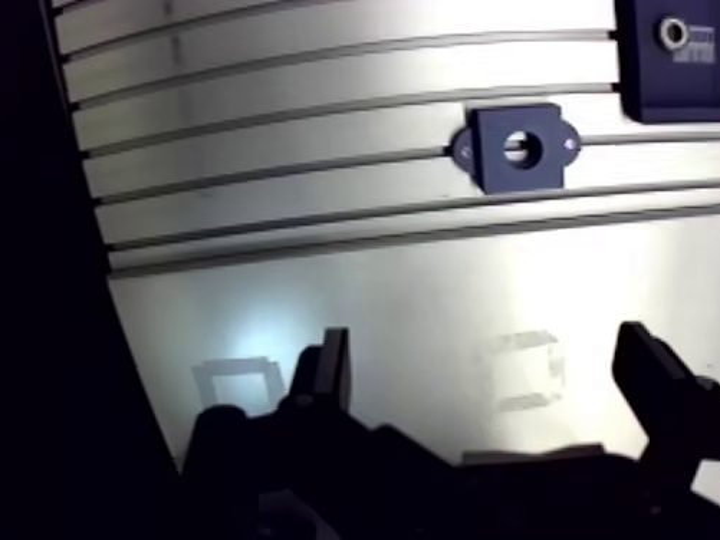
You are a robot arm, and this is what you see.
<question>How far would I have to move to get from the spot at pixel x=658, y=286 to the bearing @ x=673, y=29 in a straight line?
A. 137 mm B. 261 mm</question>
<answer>B.</answer>
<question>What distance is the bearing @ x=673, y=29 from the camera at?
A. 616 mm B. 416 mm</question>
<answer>B.</answer>
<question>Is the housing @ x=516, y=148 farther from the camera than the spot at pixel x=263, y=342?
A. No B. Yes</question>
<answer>A.</answer>
